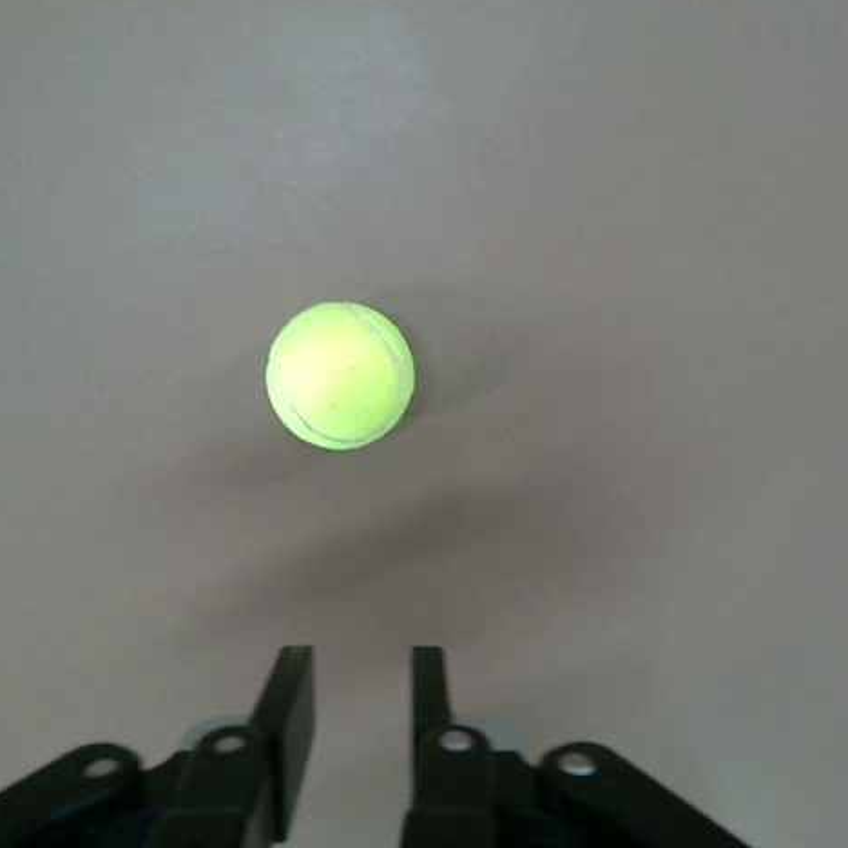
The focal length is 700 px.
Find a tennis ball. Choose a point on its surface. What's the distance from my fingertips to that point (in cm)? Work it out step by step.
Where the fingertips would meet: at (360, 686), depth ≈ 16.4 cm
Tennis ball: at (339, 368), depth ≈ 29.8 cm
Forward = object depth − fingertip depth = 29.8 − 16.4 = 13.4 cm
Right of the fingertips ≈ -1.7 cm
Down from the fingertips ≈ -8.4 cm
Distance = √(forward² + right² + down²) = √(13.4² + (-1.7)² + (-8.4)²) = 15.9 cm
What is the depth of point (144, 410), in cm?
34.5
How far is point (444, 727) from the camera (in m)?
0.123
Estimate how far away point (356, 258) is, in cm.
33.4
